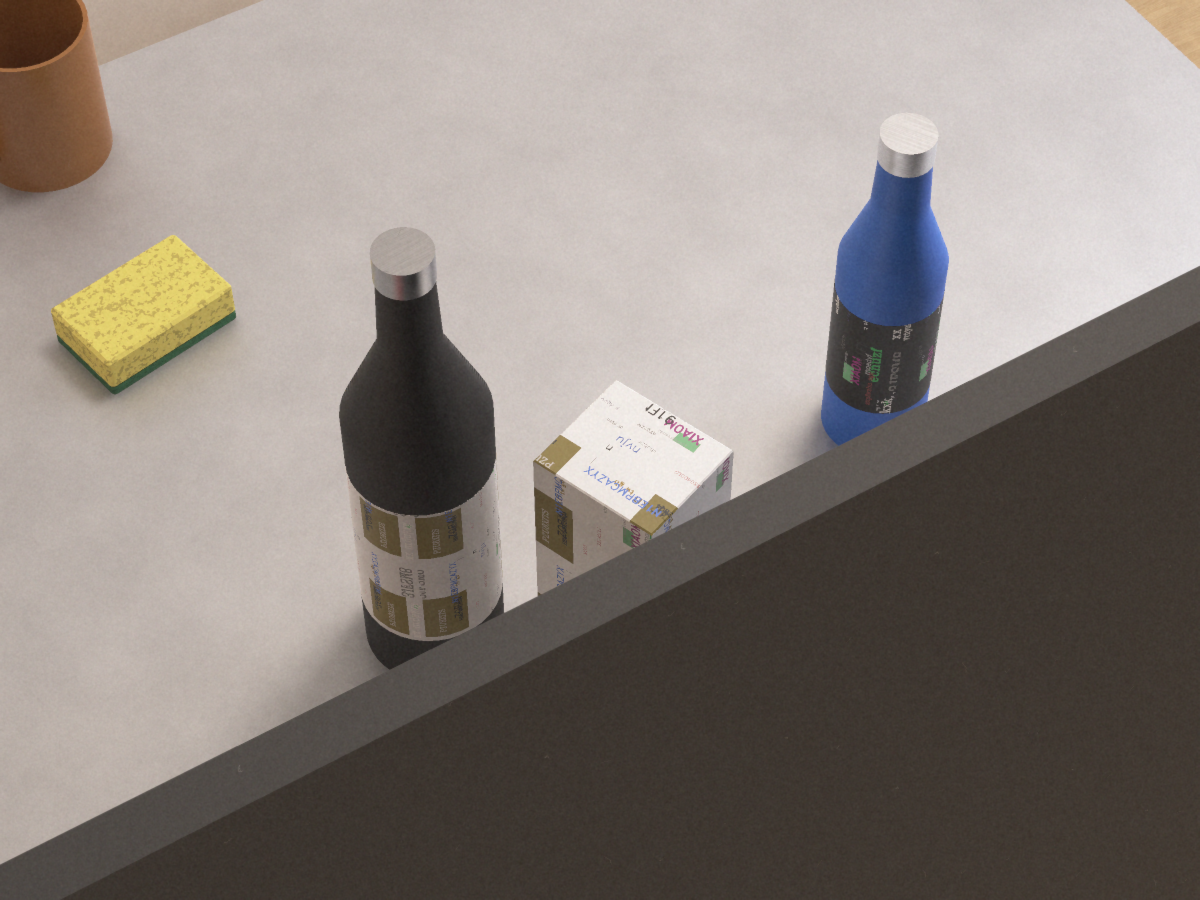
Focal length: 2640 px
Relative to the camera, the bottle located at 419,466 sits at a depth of 127 cm.
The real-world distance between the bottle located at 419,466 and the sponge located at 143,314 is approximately 34 cm.
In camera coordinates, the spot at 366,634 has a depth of 144 cm.
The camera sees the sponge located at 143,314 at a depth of 154 cm.
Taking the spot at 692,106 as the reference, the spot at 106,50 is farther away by 29 cm.
